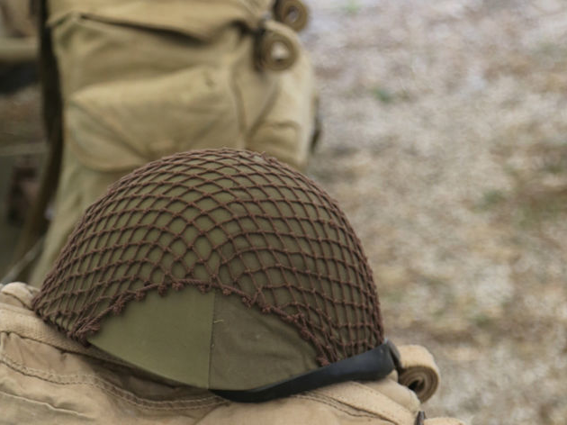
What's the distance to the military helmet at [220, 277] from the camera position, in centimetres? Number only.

124.8

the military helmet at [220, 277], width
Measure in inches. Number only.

9.6

